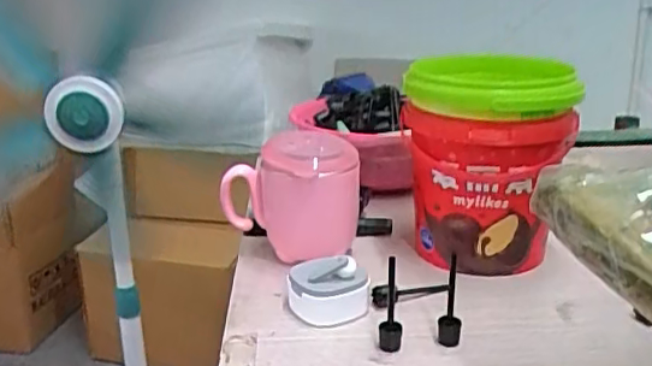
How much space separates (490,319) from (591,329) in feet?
0.225

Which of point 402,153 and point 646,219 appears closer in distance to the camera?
point 646,219

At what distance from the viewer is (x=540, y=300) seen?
494 mm

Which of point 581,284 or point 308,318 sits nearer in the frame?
point 308,318

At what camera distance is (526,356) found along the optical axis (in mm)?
435

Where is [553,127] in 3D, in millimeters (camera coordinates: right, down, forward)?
(166, -41, 499)

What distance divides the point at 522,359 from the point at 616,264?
0.643ft

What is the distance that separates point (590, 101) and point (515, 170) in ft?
4.803

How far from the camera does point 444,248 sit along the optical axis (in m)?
0.545

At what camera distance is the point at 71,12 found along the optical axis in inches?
35.24

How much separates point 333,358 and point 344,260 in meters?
0.069

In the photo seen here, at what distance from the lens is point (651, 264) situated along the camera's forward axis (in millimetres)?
238

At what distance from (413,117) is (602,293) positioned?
0.193 meters

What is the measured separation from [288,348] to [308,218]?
16.3 cm

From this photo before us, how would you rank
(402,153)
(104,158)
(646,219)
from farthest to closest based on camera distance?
(104,158), (402,153), (646,219)

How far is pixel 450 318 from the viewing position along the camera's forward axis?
0.445m

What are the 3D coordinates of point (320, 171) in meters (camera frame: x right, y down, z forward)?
(-0.004, -0.009, 0.523)

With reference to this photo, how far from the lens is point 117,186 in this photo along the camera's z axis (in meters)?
1.026

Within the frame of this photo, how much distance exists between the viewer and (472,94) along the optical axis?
1.580ft

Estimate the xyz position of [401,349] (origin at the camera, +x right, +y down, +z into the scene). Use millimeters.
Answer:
(48, 107, 440)

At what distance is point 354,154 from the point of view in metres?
0.541

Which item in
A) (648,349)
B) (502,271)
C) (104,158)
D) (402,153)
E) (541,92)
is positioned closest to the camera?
(648,349)
